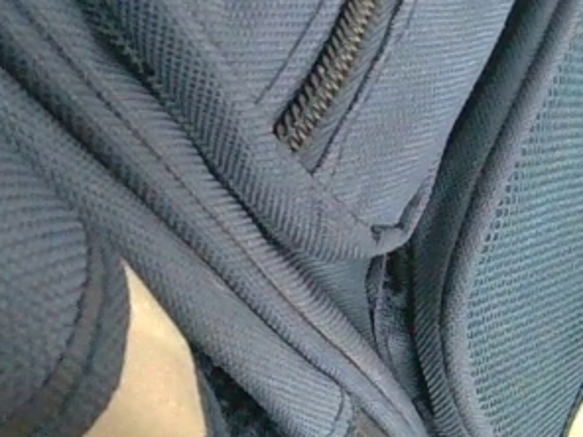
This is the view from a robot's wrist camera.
1. Depth to the spot at pixel (195, 95), please.
approximately 0.094 m
2. what is distance between the spot at pixel (219, 109) and the spot at pixel (203, 69)
approximately 0.006 m
3. Who's farther from the camera here, the spot at pixel (203, 69) or the spot at pixel (434, 317)?
the spot at pixel (434, 317)
4. What's the depth of the spot at pixel (219, 109) in this frame?
approximately 0.096 m
5. Compute the depth of the spot at pixel (453, 73) in camera coordinates.
approximately 0.143 m
6. I'm checking: the spot at pixel (424, 6) further than 0.2 m from the camera?
no
7. what is distance between the spot at pixel (195, 95) and the spot at pixel (424, 6)
approximately 0.056 m
